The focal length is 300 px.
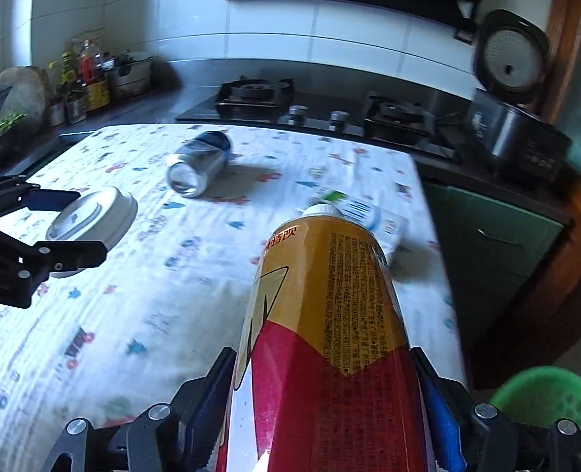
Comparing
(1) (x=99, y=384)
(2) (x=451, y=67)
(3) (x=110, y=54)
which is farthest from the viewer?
(3) (x=110, y=54)

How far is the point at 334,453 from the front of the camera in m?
0.058

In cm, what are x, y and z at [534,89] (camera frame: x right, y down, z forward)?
(75.7, -51.4, 65.8)

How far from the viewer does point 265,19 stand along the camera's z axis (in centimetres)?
90.9

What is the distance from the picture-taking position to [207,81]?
3.524ft

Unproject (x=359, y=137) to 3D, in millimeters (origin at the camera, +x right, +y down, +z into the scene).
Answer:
(155, -231, 668)

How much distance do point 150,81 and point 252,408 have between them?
1.378m

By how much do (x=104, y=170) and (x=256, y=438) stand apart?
21.58 inches

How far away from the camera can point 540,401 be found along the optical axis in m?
0.229

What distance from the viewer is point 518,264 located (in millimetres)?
687

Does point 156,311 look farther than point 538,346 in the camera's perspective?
No

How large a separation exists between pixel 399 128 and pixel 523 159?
348 mm

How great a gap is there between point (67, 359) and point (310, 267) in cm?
23.9

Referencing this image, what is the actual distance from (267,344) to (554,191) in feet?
3.294

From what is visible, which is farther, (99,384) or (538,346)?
(538,346)

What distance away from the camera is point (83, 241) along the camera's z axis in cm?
15.2

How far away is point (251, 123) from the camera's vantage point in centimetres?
69.2

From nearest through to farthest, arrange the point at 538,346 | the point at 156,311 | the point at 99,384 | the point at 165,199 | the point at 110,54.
the point at 99,384 → the point at 156,311 → the point at 165,199 → the point at 538,346 → the point at 110,54

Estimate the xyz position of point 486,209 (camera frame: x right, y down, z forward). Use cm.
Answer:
(46.8, -7.7, 62.6)

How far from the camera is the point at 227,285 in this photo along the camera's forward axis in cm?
27.5

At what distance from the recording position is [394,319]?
0.314ft

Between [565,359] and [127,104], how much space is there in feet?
7.545

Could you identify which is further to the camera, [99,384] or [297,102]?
[297,102]
